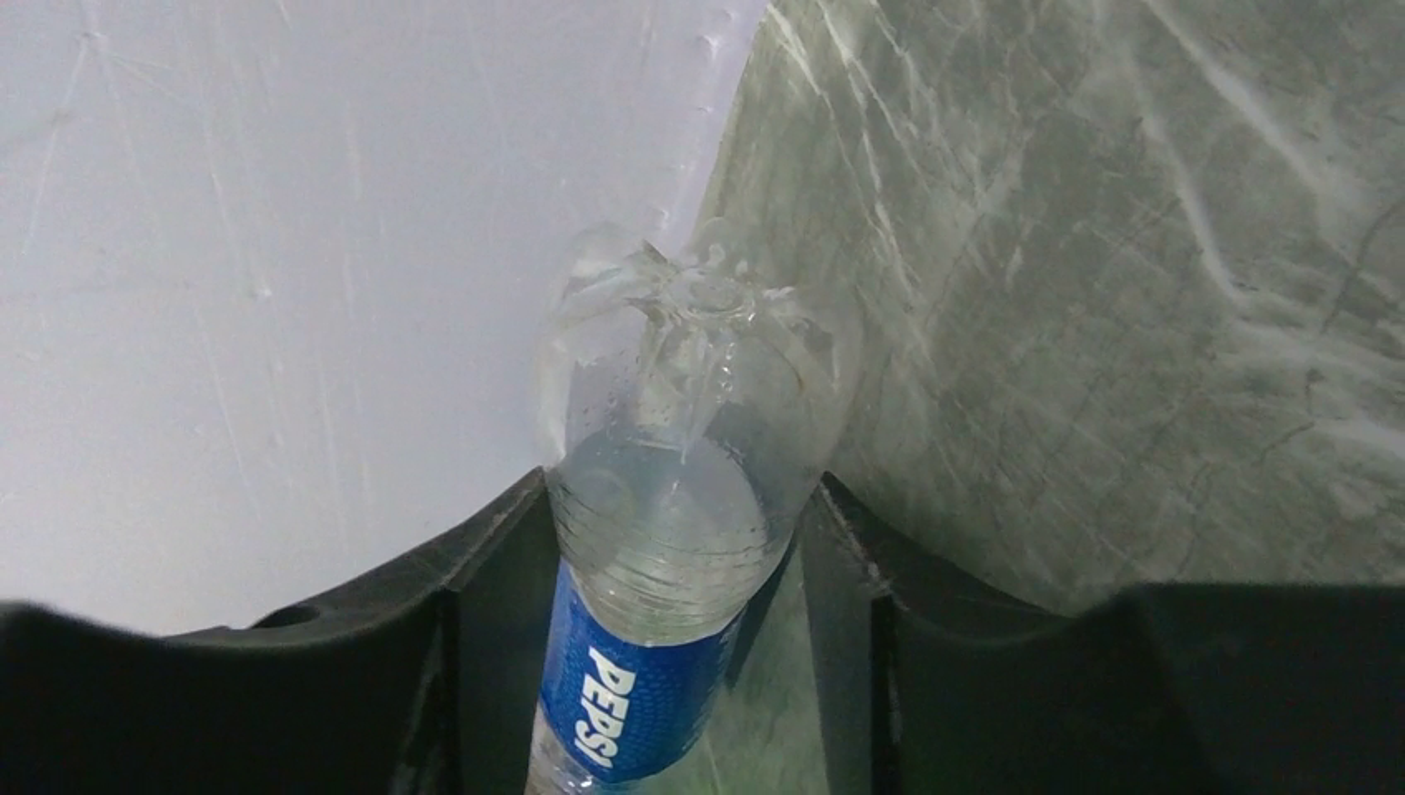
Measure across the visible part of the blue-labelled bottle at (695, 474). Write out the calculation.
Physical size ≈ 13.1 cm
Endpoints: (690, 745), (700, 227)
Size in the image = √((700 - 690)² + (745 - 227)²) = 518 px
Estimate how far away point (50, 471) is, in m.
0.19
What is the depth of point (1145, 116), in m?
0.09
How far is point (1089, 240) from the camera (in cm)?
9.8
